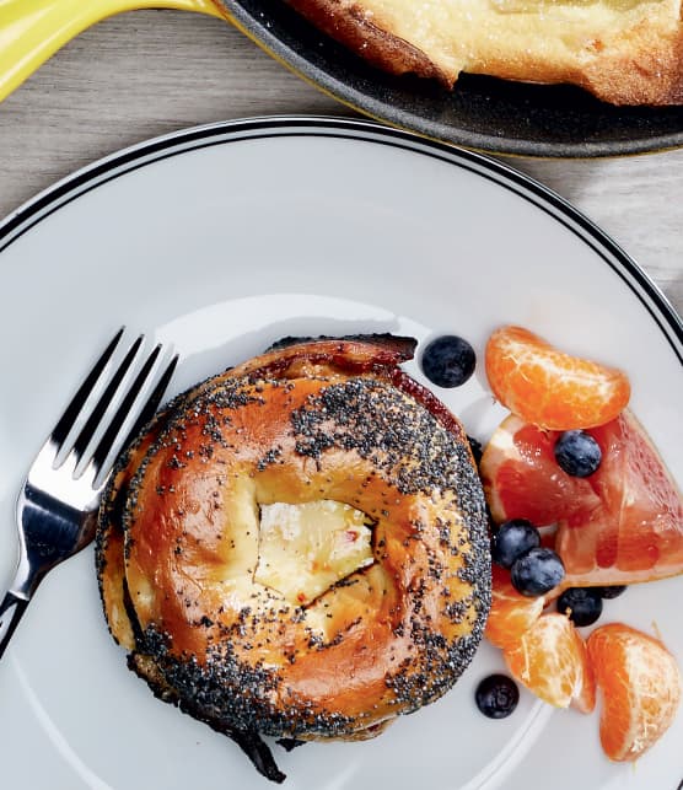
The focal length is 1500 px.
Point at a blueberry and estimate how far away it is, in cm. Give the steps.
Location: (448, 361)
Opposite edges: (423, 370), (473, 351)
Size in the image = sqrt((473 - 423)**2 + (370 - 351)**2) = 53 px
True size ~ 1.5 cm
Depth = focal length * true size / size in the image = 1500 * 1.5 / 53 = 42.5 cm
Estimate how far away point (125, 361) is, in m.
0.41
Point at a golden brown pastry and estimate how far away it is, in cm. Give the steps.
Location: (300, 548)
Opposite edges: (208, 721), (403, 342)
Size in the image = sqrt((403 - 208)**2 + (721 - 342)**2) = 426 px
True size ~ 11.1 cm
Depth = focal length * true size / size in the image = 1500 * 11.1 / 426 = 39.1 cm
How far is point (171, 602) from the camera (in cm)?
38.5
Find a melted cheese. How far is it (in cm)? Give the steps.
Location: (310, 547)
Opposite edges: (257, 567), (367, 527)
Size in the image = sqrt((367 - 257)**2 + (567 - 527)**2) = 117 px
True size ~ 3.1 cm
Depth = focal length * true size / size in the image = 1500 * 3.1 / 117 = 39.7 cm
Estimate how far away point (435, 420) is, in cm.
39.9
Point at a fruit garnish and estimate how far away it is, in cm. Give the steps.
Location: (552, 382)
Opposite edges: (485, 355), (622, 409)
Size in the image = sqrt((622 - 485)**2 + (409 - 355)**2) = 147 px
True size ~ 4.0 cm
Depth = focal length * true size / size in the image = 1500 * 4.0 / 147 = 40.8 cm
